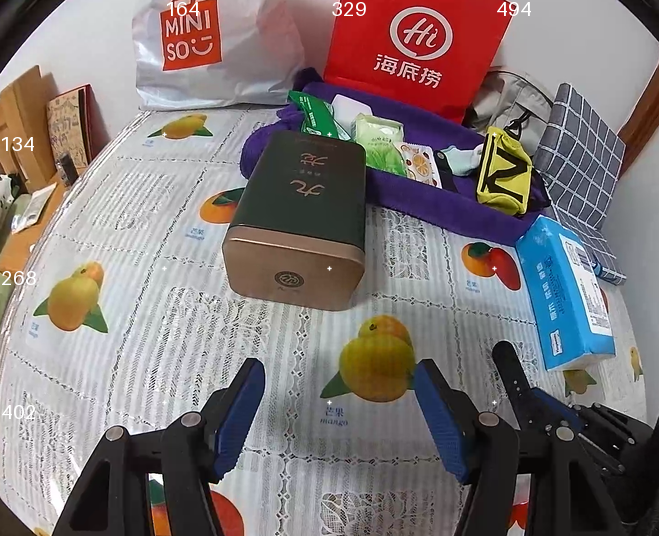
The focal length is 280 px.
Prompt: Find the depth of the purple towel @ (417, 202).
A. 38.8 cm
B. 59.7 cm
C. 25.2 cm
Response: C

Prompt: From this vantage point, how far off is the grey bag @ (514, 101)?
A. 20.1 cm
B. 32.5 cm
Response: B

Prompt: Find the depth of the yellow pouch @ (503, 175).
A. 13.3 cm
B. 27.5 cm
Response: B

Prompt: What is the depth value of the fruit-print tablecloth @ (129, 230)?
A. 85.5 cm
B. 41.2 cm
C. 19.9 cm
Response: C

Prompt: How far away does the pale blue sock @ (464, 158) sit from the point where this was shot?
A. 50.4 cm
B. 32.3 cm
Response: B

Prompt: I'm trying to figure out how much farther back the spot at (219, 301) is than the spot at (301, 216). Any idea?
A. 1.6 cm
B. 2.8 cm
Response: B

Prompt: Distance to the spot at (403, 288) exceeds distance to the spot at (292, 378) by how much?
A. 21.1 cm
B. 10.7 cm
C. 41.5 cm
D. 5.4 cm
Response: D

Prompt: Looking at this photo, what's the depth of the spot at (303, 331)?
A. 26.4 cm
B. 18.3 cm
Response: B

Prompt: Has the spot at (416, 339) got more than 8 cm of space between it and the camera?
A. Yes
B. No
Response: A

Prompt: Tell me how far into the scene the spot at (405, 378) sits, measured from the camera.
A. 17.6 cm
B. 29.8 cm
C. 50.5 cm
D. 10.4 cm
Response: A

